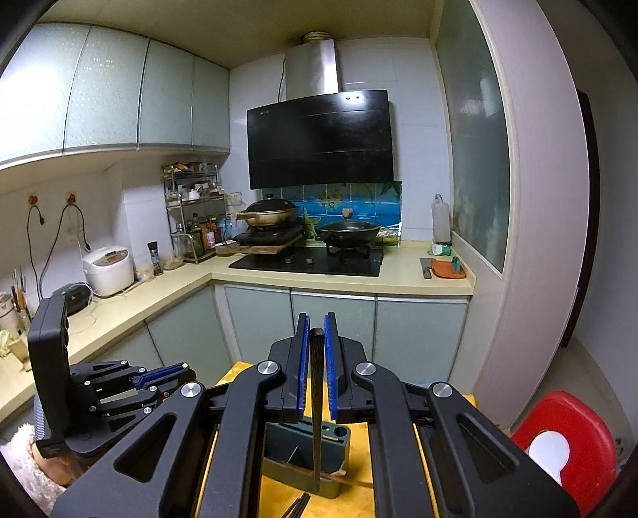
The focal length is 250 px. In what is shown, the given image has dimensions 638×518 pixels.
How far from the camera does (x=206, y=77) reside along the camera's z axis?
1.14m

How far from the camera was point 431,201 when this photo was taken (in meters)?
1.26

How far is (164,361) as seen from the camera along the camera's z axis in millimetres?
851

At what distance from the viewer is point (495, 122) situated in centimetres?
49.8

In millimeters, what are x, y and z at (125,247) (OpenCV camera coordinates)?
(-1050, -81, 1048)

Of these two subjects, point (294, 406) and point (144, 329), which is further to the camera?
point (144, 329)

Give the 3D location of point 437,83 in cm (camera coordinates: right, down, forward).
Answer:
(70.3, -104.3, 101.8)

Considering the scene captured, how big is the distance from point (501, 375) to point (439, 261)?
569 mm

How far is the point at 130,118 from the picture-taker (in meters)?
0.74

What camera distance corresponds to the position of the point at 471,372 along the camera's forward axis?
2.252 feet

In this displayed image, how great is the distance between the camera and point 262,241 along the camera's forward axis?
1.17m

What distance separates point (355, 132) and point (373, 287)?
812mm

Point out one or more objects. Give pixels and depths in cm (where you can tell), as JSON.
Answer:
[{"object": "dark chopstick", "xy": [316, 406]}, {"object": "grey holder", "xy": [339, 458], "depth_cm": 27.0}]

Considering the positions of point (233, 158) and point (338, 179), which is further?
point (233, 158)

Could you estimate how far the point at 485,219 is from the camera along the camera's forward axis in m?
0.71

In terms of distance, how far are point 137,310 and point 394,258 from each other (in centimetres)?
118.1

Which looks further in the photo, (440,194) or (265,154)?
(265,154)

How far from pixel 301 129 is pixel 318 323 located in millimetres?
1021
